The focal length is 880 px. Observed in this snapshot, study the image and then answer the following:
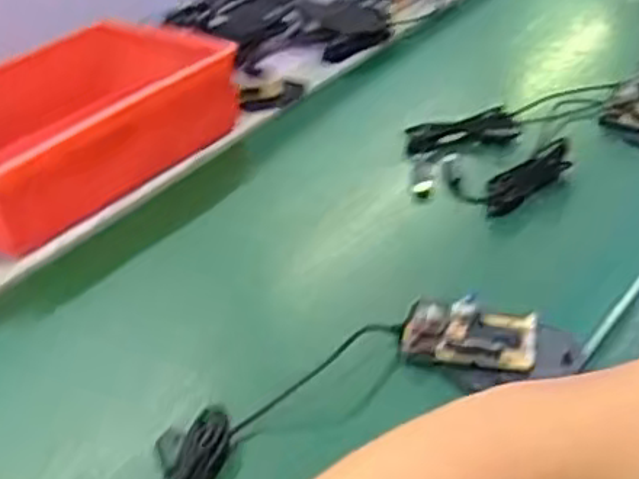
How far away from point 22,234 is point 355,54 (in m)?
0.434

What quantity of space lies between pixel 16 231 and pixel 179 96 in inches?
7.20

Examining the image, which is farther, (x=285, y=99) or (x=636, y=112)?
(x=285, y=99)

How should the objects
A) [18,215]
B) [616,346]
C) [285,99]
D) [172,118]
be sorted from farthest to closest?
[285,99], [172,118], [18,215], [616,346]

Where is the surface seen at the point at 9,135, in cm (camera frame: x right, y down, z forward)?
(-31.3, -10.5, 86.9)

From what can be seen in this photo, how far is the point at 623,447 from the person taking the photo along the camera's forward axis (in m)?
0.295

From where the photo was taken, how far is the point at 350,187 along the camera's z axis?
75.2 centimetres

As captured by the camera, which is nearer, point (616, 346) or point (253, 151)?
point (616, 346)

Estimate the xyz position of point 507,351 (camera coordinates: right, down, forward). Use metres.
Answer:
(0.114, 0.069, 0.548)

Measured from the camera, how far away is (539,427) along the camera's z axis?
30.0cm

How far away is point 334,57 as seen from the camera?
0.966 meters

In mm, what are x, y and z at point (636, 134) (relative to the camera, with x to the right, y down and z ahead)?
(265, -89, 768)

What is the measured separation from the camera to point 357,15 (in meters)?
1.031

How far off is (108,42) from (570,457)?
0.655 metres

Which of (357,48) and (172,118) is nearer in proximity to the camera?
(172,118)

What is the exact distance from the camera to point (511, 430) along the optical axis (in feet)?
0.984

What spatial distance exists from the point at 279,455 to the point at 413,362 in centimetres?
10.8

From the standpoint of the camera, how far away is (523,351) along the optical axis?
0.550m

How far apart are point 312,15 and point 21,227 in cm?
46.4

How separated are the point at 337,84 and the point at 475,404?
635mm

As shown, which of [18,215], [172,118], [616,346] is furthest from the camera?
[172,118]

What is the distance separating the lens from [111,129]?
719 millimetres

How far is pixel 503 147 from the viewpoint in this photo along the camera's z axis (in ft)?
2.495
